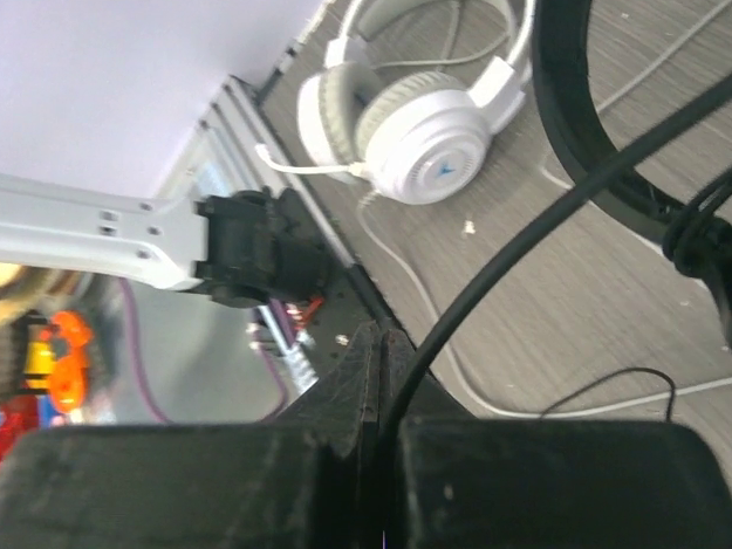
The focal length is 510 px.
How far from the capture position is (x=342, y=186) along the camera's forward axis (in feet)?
1.676

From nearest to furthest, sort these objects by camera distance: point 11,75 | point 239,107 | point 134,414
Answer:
point 11,75 → point 239,107 → point 134,414

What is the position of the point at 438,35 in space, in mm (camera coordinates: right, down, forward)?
(66, -217, 457)

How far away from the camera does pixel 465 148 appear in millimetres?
366

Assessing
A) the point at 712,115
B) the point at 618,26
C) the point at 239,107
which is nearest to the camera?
the point at 712,115

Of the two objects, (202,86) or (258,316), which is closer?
(258,316)

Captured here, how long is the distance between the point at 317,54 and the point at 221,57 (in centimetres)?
15.5

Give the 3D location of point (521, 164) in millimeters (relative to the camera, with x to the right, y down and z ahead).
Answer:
(122, -86, 390)

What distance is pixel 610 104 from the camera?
35.1 centimetres

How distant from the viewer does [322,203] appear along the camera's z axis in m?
0.533

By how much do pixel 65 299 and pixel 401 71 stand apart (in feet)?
2.130

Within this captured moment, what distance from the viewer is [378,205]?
1.566 feet

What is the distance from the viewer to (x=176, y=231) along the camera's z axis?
37.8 centimetres

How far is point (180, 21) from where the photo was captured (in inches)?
23.12

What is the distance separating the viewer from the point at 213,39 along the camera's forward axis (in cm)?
62.0

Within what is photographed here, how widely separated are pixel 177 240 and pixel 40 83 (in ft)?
1.114

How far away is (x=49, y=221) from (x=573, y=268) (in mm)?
350

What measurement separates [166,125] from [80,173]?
0.125 m

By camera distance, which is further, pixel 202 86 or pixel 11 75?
pixel 202 86

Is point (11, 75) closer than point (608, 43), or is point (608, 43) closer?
point (608, 43)

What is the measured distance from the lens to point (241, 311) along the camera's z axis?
586 millimetres

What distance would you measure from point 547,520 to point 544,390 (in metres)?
0.353

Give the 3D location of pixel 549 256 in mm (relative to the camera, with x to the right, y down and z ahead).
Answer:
(135, -13, 366)
